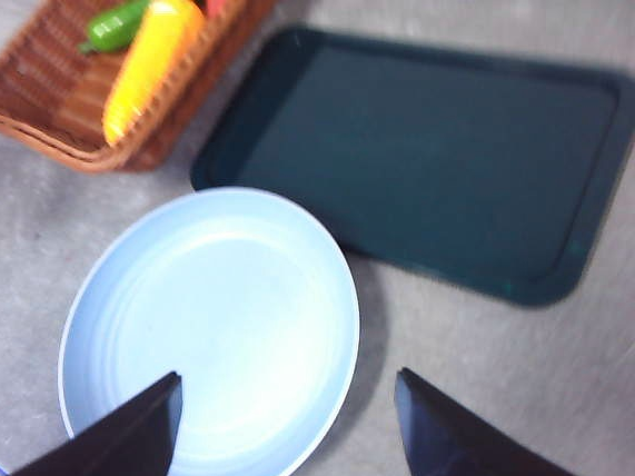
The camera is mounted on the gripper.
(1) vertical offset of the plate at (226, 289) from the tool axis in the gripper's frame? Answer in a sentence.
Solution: The up/down offset of the plate at (226, 289) from the tool axis, in the tool frame, is 2.6 inches down.
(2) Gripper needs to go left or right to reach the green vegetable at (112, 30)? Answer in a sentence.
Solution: I'd say left.
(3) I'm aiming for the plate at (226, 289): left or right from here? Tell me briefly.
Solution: From what I can see, left.
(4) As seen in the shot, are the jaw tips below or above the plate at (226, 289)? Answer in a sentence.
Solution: In the shot, the jaw tips are below the plate at (226, 289).
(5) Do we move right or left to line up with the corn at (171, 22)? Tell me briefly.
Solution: left
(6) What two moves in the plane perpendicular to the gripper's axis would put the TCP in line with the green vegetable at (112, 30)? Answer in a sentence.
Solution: The alignment correction needed for the green vegetable at (112, 30) in gripper coordinates is 6.1 inches to the left and 4.1 inches up.
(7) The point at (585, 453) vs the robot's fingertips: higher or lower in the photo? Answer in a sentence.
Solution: The point at (585, 453) is lower in the photo.
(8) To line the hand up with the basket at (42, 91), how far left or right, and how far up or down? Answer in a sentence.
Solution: Translate 8.7 inches to the left and 2.1 inches up.
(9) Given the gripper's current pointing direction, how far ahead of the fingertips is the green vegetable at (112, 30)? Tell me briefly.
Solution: 15.4 inches along the approach axis.
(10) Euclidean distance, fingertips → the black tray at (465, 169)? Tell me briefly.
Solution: About 9.4 inches from the black tray at (465, 169).
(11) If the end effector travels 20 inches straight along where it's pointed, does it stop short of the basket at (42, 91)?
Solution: nope
